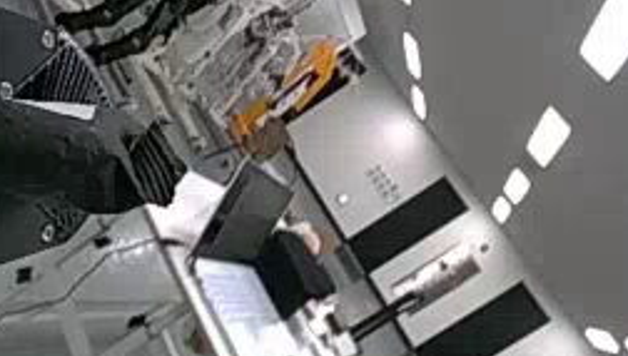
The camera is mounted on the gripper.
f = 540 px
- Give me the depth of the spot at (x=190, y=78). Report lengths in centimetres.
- Approximately 527.8 cm
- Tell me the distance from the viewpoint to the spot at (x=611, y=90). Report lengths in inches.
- Approximately 144.4 in
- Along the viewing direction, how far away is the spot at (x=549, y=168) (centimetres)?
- Approximately 576.1 cm
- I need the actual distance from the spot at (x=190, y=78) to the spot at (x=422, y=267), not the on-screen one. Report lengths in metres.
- Approximately 6.042 m
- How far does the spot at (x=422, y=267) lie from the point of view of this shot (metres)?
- Approximately 9.784 m
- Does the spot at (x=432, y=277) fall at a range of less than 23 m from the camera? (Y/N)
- Y
